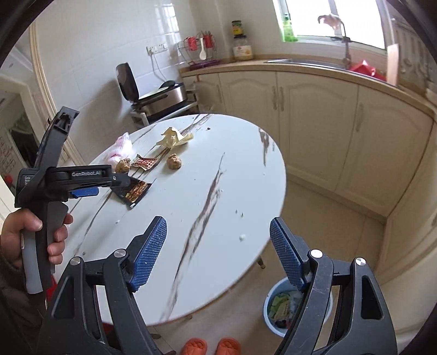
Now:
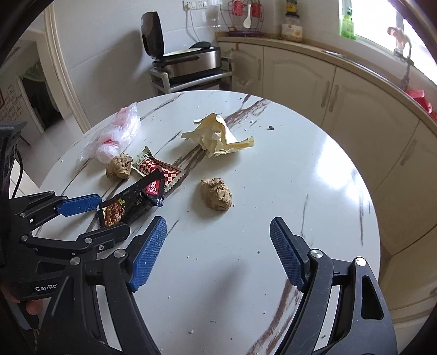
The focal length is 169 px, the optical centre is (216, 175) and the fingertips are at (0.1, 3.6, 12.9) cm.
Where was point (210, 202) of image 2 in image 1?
[170, 165]
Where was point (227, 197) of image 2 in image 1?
[178, 160]
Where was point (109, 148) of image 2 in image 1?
[115, 158]
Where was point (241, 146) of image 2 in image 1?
[186, 139]
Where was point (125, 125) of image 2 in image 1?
[123, 145]
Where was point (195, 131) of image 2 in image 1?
[163, 139]
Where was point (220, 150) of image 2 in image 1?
[175, 143]
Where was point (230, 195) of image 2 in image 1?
[180, 160]
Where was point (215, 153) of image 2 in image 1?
[172, 146]
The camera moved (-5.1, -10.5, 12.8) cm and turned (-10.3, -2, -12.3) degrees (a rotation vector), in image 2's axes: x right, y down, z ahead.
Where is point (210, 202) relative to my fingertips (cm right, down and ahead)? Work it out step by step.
In image 1: (170, 165)
Lens distortion: small
With the camera's turn undone = (170, 165) rotated by (10.3, 2, 12.3) degrees = (181, 125)
Disparity in y = 125 − 202 = -77 px
Pixels from centre = 125 − 175 = -50 px
Depth = (focal length × move down − pixels from centre × move ahead) / disparity = (169 × (-10.5) − (-50) × 12.8) / (-77) = (-1774.5 − (-640)) / (-77) = -1134.5 / (-77) = 14.7 cm
Right of the camera = (x − centre x) × depth / focal length = (210 − 216) × 14.7 / 169 = -0.5 cm
Down from the camera = (y − centre y) × depth / focal length = (202 − 175) × 14.7 / 169 = 2.3 cm
Offset = (right, down, depth) − fingertips = (-0.5, 2.3, 14.7) − (0.1, 3.6, 12.9) = (-0.6, -1.3, 1.8) cm
Between the fingers? no
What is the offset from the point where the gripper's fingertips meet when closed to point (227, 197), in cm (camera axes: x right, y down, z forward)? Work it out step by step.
In image 1: (178, 160)
Lens distortion: small
With the camera's turn undone = (178, 160) rotated by (10.3, 2, 12.3) degrees = (190, 121)
Disparity in y = 121 − 197 = -76 px
Pixels from centre = 121 − 175 = -54 px
Depth = (focal length × move down − pixels from centre × move ahead) / disparity = (169 × (-10.5) − (-54) × 12.8) / (-76) = (-1774.5 − (-691.2)) / (-76) = -1083.3 / (-76) = 14.3 cm
Right of the camera = (x − centre x) × depth / focal length = (227 − 216) × 14.3 / 169 = 0.9 cm
Down from the camera = (y − centre y) × depth / focal length = (197 − 175) × 14.3 / 169 = 1.9 cm
Offset = (right, down, depth) − fingertips = (0.9, 1.9, 14.3) − (0.1, 3.6, 12.9) = (0.8, -1.7, 1.4) cm
Between the fingers? no
